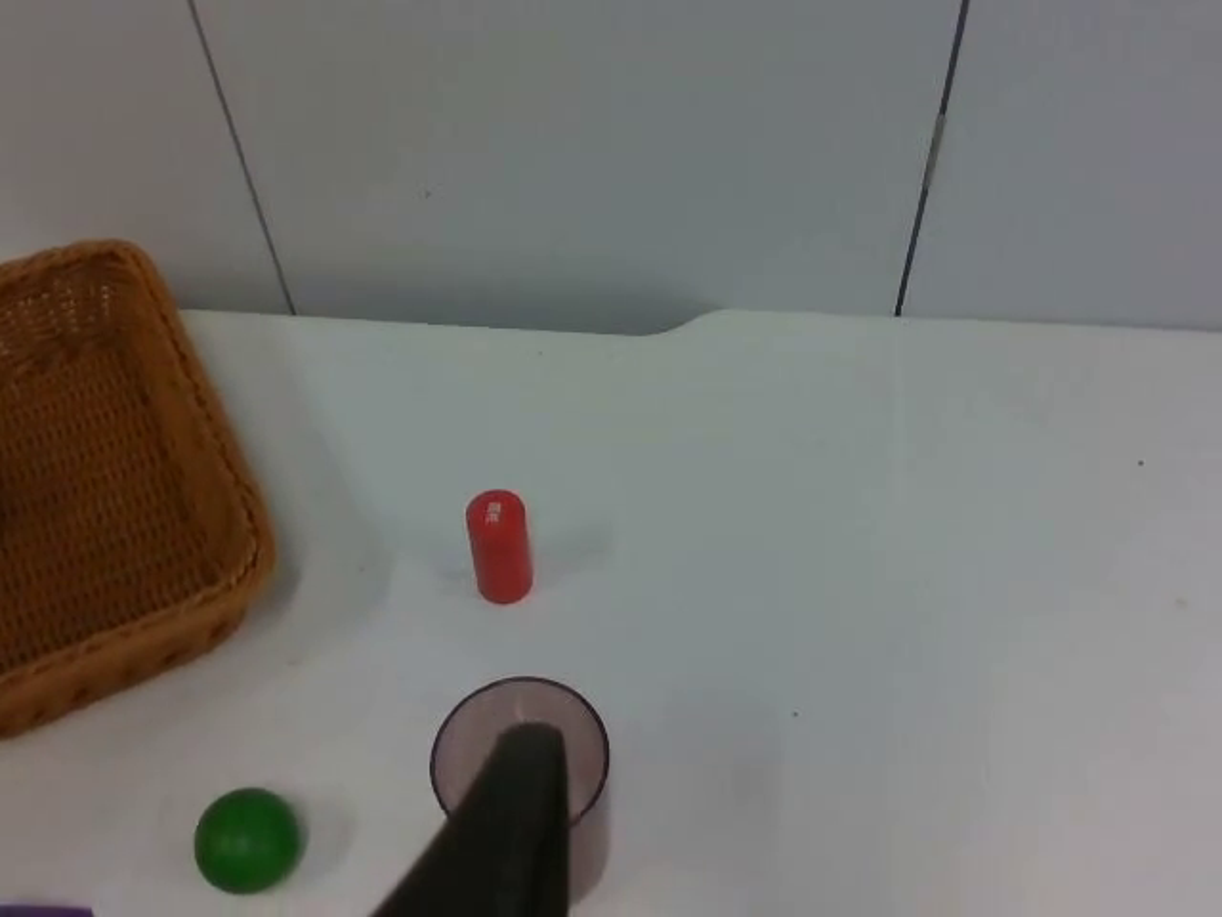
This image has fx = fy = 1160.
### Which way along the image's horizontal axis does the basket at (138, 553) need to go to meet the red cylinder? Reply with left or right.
right

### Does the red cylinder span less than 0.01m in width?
no

